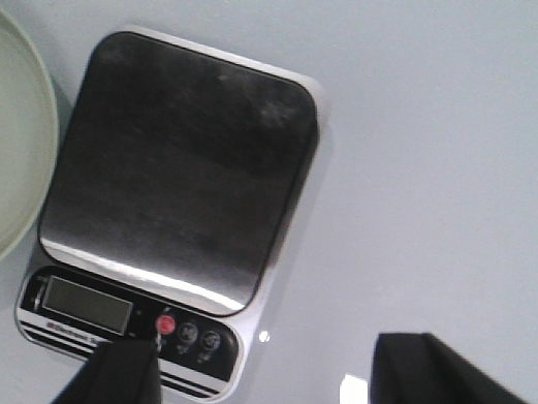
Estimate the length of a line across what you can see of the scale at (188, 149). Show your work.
Physical span ≈ 13.8 cm
Edge pixels: (53, 177), (280, 247)
Apparent span = sqrt((280 - 53)^2 + (247 - 177)^2) = 238 px
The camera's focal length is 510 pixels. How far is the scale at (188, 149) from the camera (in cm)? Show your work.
Depth = focal length * physical span / apparent span = 510 * 13.8 / 238 = 29.6 cm
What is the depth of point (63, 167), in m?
0.297
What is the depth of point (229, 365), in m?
0.304
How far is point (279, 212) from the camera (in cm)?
28.5
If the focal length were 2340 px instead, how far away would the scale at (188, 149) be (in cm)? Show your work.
Depth = focal length * physical span / apparent span = 2340 * 13.8 / 238 = 135.7 cm
